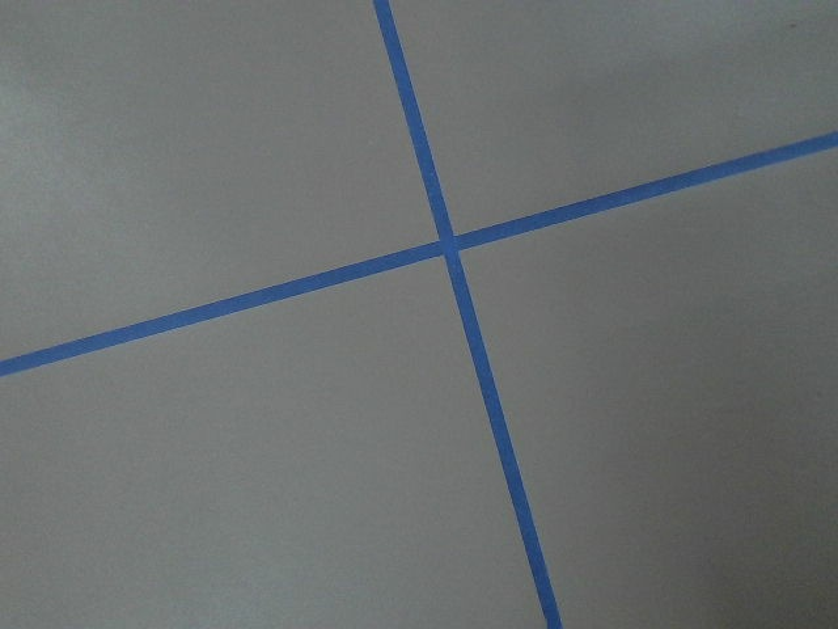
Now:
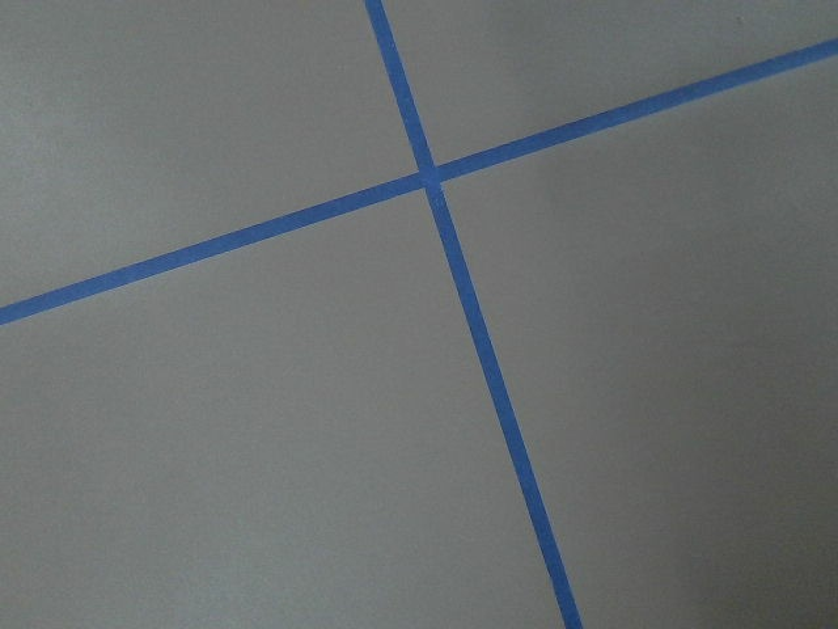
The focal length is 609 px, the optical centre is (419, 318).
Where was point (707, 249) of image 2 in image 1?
[701, 322]
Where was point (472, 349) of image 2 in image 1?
[481, 404]
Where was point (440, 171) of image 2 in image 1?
[459, 240]
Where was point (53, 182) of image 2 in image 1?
[105, 235]
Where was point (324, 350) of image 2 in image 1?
[345, 399]
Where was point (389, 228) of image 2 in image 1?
[410, 290]
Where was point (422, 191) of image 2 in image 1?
[441, 258]
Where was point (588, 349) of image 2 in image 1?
[588, 409]
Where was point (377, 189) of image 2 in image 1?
[401, 254]
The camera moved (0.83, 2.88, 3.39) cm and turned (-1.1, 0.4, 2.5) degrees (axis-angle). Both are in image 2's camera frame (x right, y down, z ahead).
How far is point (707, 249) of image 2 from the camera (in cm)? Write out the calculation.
In image 1: (701, 322)
Lens distortion: small
Without the rotation = (701, 322) rotated by (1.1, -0.4, -2.5) degrees = (696, 298)
Shift in y = 298 - 249 = 49 px
Pixels from centre = 298 - 318 = -20 px
Depth = (focal length * move down - pixels from centre * move ahead) / shift = (609 * 2.88 - (-20) * 3.39) / 49 = (1753.92 - (-67.8)) / 49 = 1821.72 / 49 = 37.2 cm
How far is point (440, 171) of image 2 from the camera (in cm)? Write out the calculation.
In image 1: (459, 240)
Lens distortion: small
Without the rotation = (459, 240) rotated by (1.1, -0.4, -2.5) degrees = (451, 227)
Shift in y = 227 - 171 = 56 px
Pixels from centre = 227 - 318 = -91 px
Depth = (focal length * move down - pixels from centre * move ahead) / shift = (609 * 2.88 - (-91) * 3.39) / 56 = (1753.92 - (-308.49)) / 56 = 2062.41 / 56 = 36.8 cm
